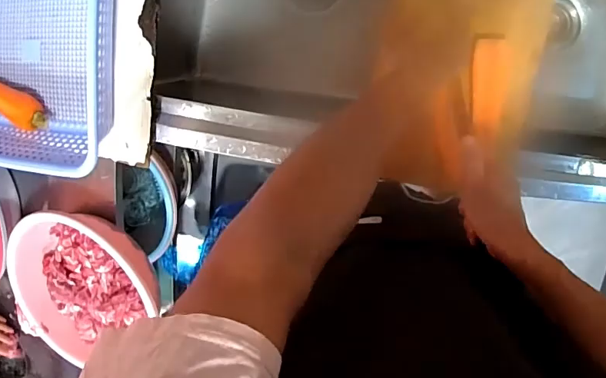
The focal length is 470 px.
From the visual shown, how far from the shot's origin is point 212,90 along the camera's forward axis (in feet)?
2.993

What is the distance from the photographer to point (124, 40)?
2.105ft

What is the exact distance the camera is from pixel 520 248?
1.364 feet

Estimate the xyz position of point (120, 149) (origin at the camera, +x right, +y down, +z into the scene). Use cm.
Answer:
(-28.2, -5.0, 69.1)

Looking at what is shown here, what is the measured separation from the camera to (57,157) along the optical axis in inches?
24.83

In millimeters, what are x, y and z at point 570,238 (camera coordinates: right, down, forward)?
(875, 203, 1397)

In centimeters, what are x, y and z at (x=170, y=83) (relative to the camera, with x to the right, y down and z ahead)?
(-26.7, -19.9, 90.3)

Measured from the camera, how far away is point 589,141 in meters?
0.864

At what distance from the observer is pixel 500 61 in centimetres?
56.6

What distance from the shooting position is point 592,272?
149.2 cm

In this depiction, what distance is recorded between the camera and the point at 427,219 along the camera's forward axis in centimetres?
54.9

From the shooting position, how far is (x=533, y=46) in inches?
22.23

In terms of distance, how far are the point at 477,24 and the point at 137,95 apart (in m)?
0.492
